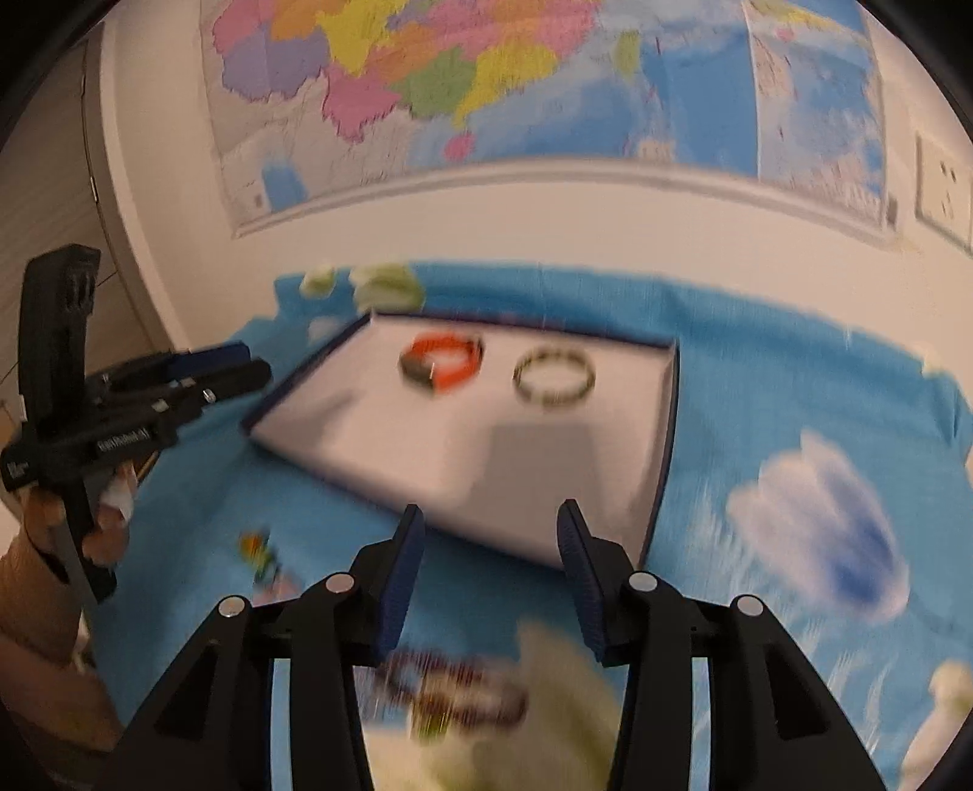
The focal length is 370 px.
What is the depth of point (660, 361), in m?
0.26
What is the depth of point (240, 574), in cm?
18.8
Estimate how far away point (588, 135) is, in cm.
24.5
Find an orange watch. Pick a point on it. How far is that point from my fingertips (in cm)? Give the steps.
Where the fingertips would meet: at (491, 523), depth ≈ 12.9 cm
Orange watch: at (417, 366), depth ≈ 28.1 cm
Ahead = object depth - fingertip depth = 28.1 - 12.9 = 15.2 cm
Right of the fingertips ≈ -5.6 cm
Down from the fingertips ≈ -7.8 cm
Total distance = √(ahead² + right² + down²) = √(15.2² + (-5.6)² + (-7.8)²) = 18.0 cm
